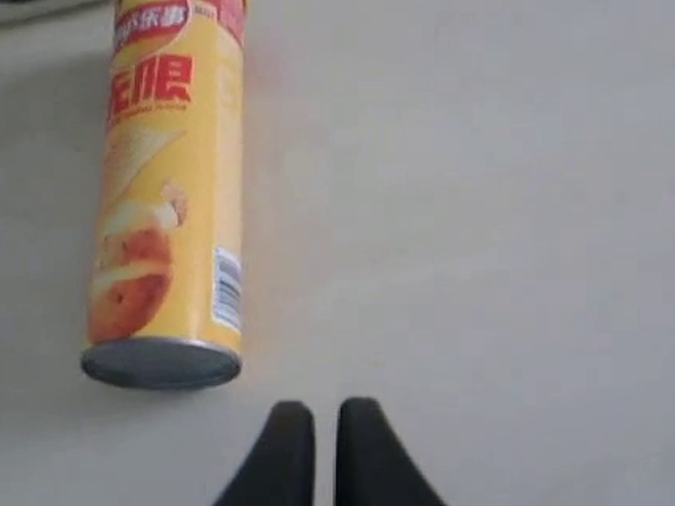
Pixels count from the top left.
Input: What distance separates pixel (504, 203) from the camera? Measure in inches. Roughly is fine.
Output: around 15in
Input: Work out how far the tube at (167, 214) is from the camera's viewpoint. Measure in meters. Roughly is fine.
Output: around 0.33m
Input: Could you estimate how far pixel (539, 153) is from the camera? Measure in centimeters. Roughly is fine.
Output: around 39cm
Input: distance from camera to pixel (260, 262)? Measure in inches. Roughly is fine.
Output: around 15in
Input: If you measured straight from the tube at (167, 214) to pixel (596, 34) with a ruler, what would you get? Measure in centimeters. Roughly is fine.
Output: around 25cm
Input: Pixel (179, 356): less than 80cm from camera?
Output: yes
